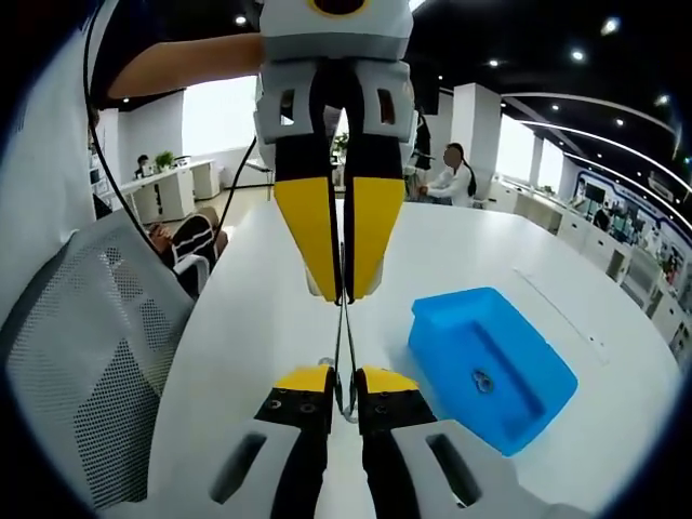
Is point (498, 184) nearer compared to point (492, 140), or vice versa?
point (498, 184)

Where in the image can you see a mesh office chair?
[98, 369]

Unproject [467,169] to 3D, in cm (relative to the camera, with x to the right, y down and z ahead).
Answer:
(118.8, -94.5, 189.8)

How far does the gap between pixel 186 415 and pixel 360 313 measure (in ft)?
0.732

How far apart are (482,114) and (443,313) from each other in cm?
454.7

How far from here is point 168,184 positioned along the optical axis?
2376mm

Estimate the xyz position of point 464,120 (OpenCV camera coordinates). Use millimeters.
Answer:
(2178, -2688, 3230)

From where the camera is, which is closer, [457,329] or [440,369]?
[440,369]

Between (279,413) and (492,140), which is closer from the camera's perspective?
(279,413)

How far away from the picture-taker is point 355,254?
0.274 feet

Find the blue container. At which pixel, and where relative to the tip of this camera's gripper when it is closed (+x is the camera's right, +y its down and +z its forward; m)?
[508,336], offset (0.180, 0.020, 0.079)

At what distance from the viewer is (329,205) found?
81mm

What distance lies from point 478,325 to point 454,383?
0.126 m

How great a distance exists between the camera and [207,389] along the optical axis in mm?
157

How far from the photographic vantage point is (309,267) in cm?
8.2

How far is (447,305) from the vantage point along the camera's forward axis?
0.736ft

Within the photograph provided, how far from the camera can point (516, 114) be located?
129.22 inches

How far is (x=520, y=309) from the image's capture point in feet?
0.923

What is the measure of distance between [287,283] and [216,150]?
15.528 ft
